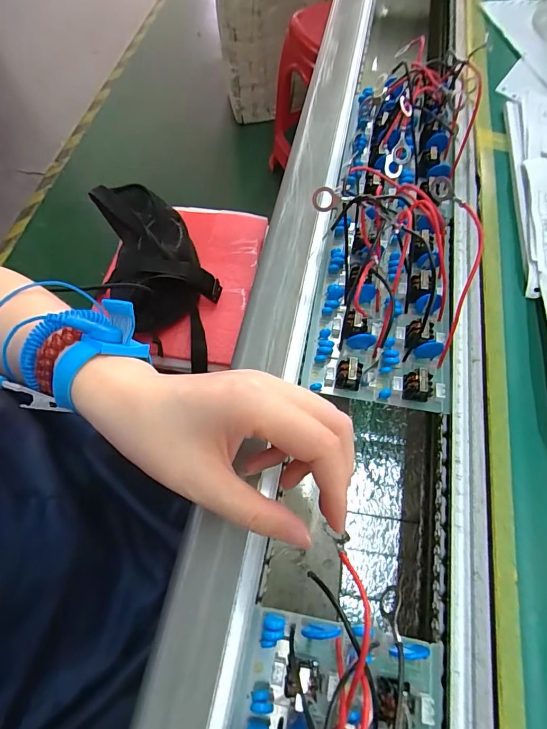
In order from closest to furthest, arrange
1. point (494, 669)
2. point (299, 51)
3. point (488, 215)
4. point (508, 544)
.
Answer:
point (494, 669) < point (508, 544) < point (488, 215) < point (299, 51)

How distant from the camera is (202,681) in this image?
189 millimetres

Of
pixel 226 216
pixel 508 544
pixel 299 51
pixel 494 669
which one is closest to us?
pixel 494 669

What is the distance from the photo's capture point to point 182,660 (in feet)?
0.63

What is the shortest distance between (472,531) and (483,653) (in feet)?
0.19

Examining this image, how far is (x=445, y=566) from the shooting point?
0.22 meters

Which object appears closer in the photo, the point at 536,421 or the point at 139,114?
the point at 536,421

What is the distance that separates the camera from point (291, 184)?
338 mm

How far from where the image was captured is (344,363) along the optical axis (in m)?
0.26

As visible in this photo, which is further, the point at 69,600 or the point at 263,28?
the point at 263,28

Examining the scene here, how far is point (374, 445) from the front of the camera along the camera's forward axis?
34.6 centimetres

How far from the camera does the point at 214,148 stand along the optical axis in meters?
1.68

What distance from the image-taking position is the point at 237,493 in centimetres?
17.0

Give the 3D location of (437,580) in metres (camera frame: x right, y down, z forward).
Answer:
(0.093, 0.123, 0.221)

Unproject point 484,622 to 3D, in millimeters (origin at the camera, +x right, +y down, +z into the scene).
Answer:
(108, 133, 199)

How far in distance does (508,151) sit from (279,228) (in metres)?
0.22

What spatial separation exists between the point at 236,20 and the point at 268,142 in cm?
38.1

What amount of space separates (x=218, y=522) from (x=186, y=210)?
24.52 inches

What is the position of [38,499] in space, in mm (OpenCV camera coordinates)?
(-185, 106, 304)

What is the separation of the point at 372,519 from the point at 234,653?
0.16 m

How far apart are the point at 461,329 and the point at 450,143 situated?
19.8 cm

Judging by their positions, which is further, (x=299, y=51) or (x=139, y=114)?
(x=139, y=114)

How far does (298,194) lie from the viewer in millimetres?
333
